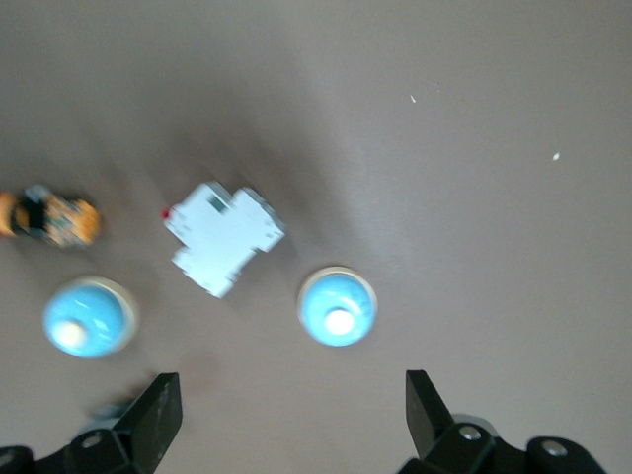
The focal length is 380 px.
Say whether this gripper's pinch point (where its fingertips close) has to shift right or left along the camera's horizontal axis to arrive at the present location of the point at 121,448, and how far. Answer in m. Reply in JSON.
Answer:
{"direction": "left", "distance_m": 0.042}

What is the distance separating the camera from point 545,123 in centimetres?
30.3

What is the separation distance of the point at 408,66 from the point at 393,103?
0.096 ft

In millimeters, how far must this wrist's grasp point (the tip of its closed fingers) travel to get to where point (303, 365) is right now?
185

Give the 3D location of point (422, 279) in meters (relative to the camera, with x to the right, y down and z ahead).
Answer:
(0.089, 0.035, 0.327)

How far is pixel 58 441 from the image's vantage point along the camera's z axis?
0.35 metres

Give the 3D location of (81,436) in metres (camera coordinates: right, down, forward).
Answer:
(-0.065, 0.054, 0.103)

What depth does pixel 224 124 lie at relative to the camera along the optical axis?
300 mm

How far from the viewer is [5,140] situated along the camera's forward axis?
11.77 inches

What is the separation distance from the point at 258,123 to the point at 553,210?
0.831ft

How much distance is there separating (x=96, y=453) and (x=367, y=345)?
263 mm

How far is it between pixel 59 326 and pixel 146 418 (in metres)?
0.22

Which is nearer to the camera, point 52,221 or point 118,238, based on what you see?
point 52,221

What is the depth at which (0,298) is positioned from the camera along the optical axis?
0.33 m

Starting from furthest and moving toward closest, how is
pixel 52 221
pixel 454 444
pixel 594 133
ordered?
pixel 594 133
pixel 52 221
pixel 454 444

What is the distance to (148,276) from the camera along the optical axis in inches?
12.72

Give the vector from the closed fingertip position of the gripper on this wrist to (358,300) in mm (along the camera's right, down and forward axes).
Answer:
(42, -12, 132)

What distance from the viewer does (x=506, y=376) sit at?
346 millimetres

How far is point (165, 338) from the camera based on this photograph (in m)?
0.33

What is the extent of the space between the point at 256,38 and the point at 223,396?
0.996 feet

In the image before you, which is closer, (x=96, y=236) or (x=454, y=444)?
(x=454, y=444)

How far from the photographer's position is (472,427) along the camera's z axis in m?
0.10

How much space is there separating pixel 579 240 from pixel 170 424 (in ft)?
1.11

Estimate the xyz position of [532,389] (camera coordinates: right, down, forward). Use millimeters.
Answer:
(197, 139, 349)

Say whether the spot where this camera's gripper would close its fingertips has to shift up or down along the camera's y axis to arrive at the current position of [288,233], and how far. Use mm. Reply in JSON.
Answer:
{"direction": "up", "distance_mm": 64}

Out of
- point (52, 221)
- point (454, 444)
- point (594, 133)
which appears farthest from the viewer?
point (594, 133)

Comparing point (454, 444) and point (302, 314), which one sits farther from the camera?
point (302, 314)
